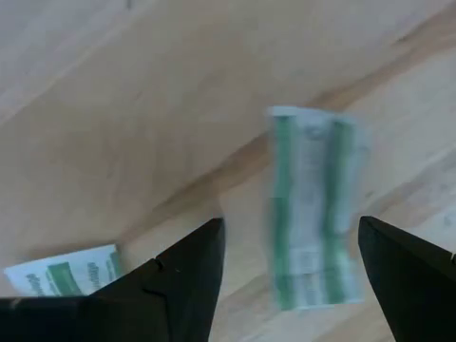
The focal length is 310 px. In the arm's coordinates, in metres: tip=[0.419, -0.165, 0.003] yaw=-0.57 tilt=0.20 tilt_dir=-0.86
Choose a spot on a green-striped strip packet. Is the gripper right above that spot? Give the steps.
Green-striped strip packet: pixel (313, 205)
Going straight down, the gripper lands at: (287, 223)
Gap right in the image ~ 0.010 m
Gap up in the image ~ 0.007 m
Image right, in the arm's axes = (cos(yaw), sin(yaw)) = (cos(-0.57), sin(-0.57)) = (0.842, -0.540)
Image up, in the arm's axes = (-sin(yaw), cos(yaw)) = (0.540, 0.842)
Move = gap right * image right + gap up * image up = 0.010 * (0.842, -0.540) + 0.007 * (0.540, 0.842) = (0.012, 0.000) m
Goal = tip + move = (0.419, -0.165) + (0.012, 0.000) = (0.431, -0.165) m
Distance to move = sqrt(0.012**2 + 0.000**2) = 0.012 m
Lined up (within 0.02 m)? 0.012 < 0.02, so yes
